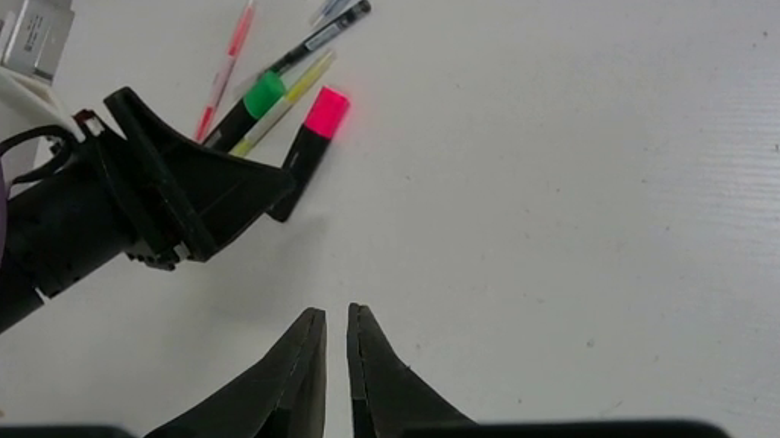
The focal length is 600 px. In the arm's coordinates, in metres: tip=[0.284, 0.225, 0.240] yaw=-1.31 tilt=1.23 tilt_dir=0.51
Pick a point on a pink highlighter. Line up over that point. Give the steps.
Pink highlighter: at (320, 126)
Going straight down, the gripper lands at: (586, 366)
Error right in the image ≈ -0.160 m
Error up in the image ≈ 0.176 m
Image right, in the arm's axes = (cos(yaw), sin(yaw)) = (cos(-1.31), sin(-1.31)) = (0.258, -0.966)
Image up, in the arm's axes = (-sin(yaw), cos(yaw)) = (0.966, 0.258)
Move = error right · image right + error up · image up = -0.160 · (0.258, -0.966) + 0.176 · (0.966, 0.258) = (0.129, 0.200) m
New position = tip + move = (0.284, 0.225) + (0.129, 0.200) = (0.413, 0.425) m
Distance to move = √(0.129² + 0.200²) = 0.238 m
Lined up already (within 0.02 m)? 0.238 ≥ 0.02, so no
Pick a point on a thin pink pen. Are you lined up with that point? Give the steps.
Thin pink pen: at (245, 20)
Going straight down, the gripper lands at: (586, 366)
Error right in the image ≈ -0.246 m
Error up in the image ≈ 0.306 m
Image right, in the arm's axes = (cos(yaw), sin(yaw)) = (cos(-1.31), sin(-1.31)) = (0.258, -0.966)
Image up, in the arm's axes = (-sin(yaw), cos(yaw)) = (0.966, 0.258)
Move = error right · image right + error up · image up = -0.246 · (0.258, -0.966) + 0.306 · (0.966, 0.258) = (0.232, 0.317) m
New position = tip + move = (0.284, 0.225) + (0.232, 0.317) = (0.516, 0.542) m
Distance to move = √(0.232² + 0.317²) = 0.393 m
Lined up (within 0.02 m)? 0.393 ≥ 0.02, so no
